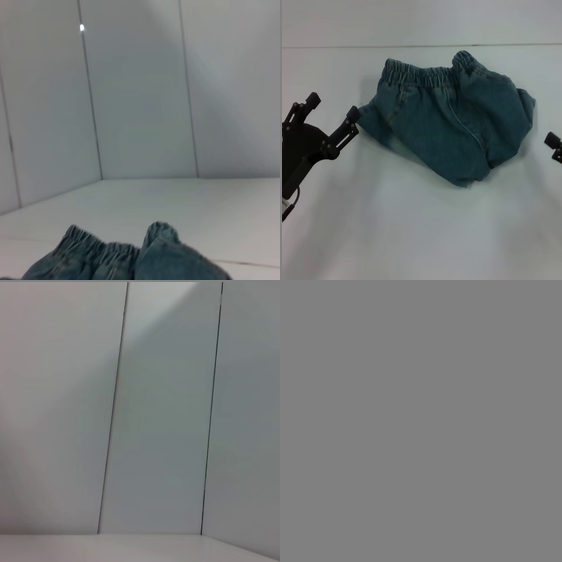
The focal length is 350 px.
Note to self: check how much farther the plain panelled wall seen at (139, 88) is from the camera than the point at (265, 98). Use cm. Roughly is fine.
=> 20
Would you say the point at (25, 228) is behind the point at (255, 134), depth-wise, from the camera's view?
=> no
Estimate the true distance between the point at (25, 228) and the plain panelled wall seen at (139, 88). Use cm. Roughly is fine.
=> 63
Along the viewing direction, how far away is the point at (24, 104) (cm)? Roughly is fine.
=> 107
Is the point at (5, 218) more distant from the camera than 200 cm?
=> no
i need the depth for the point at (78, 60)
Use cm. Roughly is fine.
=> 127
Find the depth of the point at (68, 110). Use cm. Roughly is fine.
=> 122
